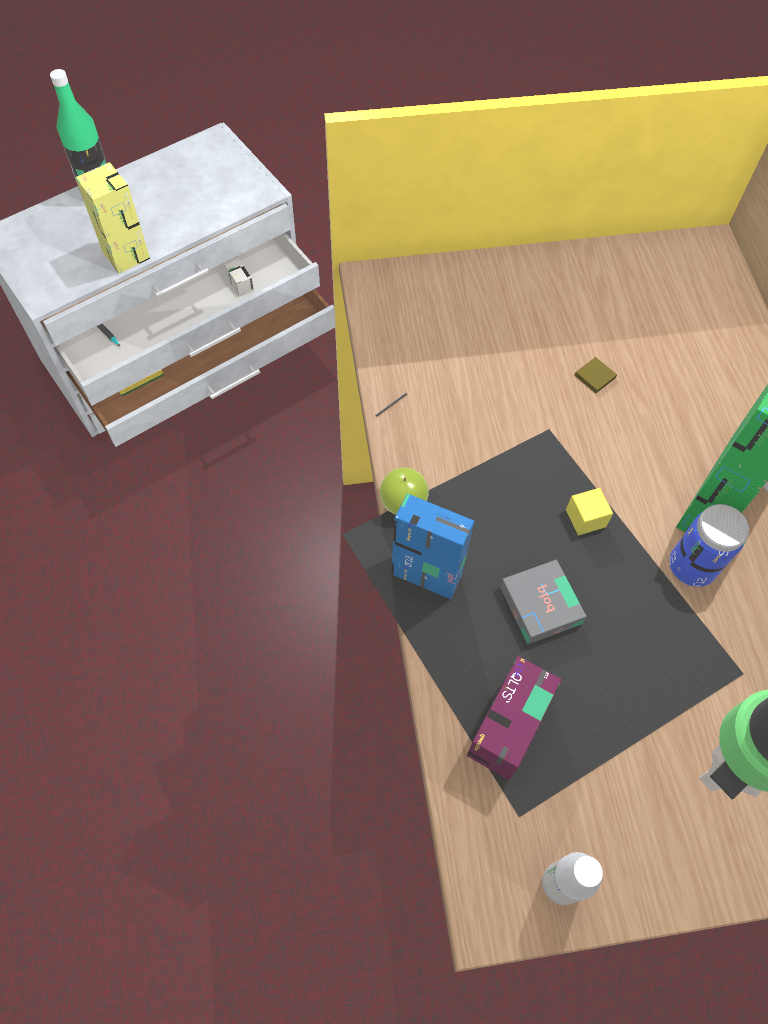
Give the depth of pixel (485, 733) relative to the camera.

Approx. 1.032 m

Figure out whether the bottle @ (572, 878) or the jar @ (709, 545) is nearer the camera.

The bottle

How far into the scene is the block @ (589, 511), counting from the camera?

Approx. 1.211 m

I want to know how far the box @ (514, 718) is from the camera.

Approx. 1.041 m

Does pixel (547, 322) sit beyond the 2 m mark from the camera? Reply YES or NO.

NO

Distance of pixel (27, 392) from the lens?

Approx. 2.263 m

